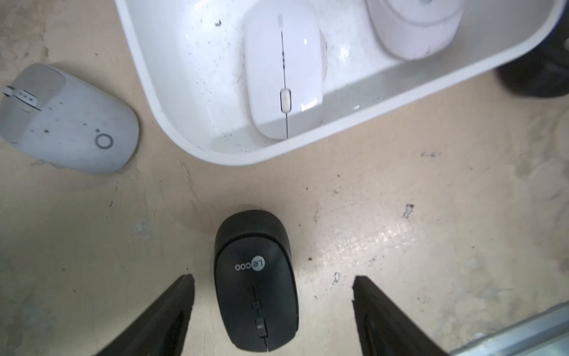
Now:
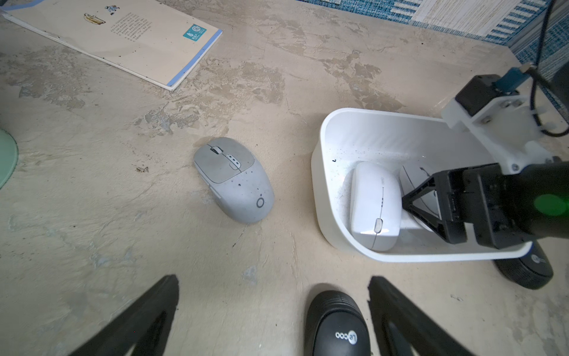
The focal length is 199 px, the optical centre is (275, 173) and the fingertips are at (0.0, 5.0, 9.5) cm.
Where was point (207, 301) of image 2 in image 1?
[101, 273]
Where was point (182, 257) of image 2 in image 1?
[57, 239]
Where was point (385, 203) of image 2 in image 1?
[291, 57]
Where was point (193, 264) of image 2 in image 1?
[72, 242]
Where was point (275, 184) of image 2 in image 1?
[140, 102]
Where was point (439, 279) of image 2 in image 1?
[404, 137]
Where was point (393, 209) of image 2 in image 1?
[308, 61]
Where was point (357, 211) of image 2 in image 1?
[252, 92]
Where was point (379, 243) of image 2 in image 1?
[296, 126]
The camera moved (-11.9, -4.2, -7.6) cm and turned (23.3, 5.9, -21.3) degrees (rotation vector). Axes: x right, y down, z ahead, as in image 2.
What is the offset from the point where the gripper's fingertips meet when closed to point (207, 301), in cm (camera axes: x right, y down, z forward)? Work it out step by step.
In image 1: (101, 273)
Lens distortion: small
Without the rotation = (101, 273) rotated by (-23.3, -5.9, 21.3) degrees = (-56, 308)
Disparity in x = -56 - 207 = -263 px
Pixels from centre = -56 - 275 = -331 px
Depth = (focal length * move right - pixels from centre * move ahead) / disparity = (199 * (-11.9) - (-331) * (-7.6)) / (-263) = (-2368.1 - 2515.6) / (-263) = -4883.7 / (-263) = 18.6 cm
Right of the camera ~ -6.4 cm
Down from the camera ~ 11.2 cm
Offset = (right, down, depth) - fingertips = (-6.4, 11.2, 18.6) - (0.0, 5.0, 9.5) = (-6.4, 6.2, 9.1) cm
Between the fingers? no
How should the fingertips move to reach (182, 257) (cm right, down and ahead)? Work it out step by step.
In image 1: (57, 239)
Lens distortion: small
Without the rotation = (57, 239) rotated by (-23.3, -5.9, 21.3) degrees = (-68, 237)
Disparity in x = -68 - 182 = -250 px
Pixels from centre = -68 - 275 = -343 px
Depth = (focal length * move right - pixels from centre * move ahead) / disparity = (199 * (-11.9) - (-343) * (-7.6)) / (-250) = (-2368.1 - 2606.8) / (-250) = -4974.9 / (-250) = 19.9 cm
Right of the camera ~ -9.2 cm
Down from the camera ~ 7.9 cm
Offset = (right, down, depth) - fingertips = (-9.2, 7.9, 19.9) - (0.0, 5.0, 9.5) = (-9.2, 2.9, 10.4) cm
Between the fingers? no
